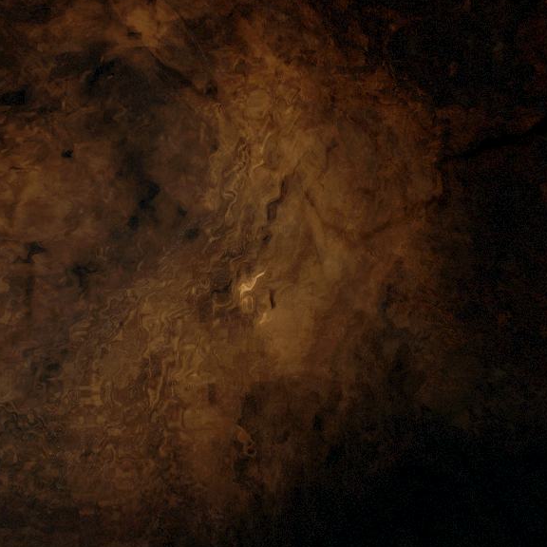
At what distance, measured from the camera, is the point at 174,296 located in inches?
174

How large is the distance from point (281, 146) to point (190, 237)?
2342mm

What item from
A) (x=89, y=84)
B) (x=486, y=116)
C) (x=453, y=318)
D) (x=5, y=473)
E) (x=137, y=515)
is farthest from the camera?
(x=89, y=84)

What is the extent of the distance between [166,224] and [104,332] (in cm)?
212

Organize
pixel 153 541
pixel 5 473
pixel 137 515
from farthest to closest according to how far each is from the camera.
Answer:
pixel 5 473 > pixel 137 515 > pixel 153 541

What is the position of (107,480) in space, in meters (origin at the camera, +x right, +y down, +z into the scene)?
(-1.58, 1.97, 2.95)

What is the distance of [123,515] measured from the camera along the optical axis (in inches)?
106

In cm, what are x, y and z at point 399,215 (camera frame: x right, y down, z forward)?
(113, -53, 272)

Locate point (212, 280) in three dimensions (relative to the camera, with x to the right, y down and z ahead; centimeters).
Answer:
(-88, 10, 439)

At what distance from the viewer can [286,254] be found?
4323mm

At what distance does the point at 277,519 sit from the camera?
2323mm

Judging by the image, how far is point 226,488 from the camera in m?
2.58

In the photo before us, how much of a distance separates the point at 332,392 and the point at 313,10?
3039 mm

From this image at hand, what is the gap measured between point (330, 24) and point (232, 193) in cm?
355

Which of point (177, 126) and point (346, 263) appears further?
point (177, 126)

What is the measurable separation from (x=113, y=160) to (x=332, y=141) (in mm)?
3434

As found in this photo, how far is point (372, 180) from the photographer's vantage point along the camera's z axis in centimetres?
291

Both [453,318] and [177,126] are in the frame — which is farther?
[177,126]

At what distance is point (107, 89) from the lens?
423 cm

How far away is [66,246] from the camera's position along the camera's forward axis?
4801 mm

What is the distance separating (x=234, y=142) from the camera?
4.17 meters

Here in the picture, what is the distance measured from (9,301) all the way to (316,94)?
4.91 m
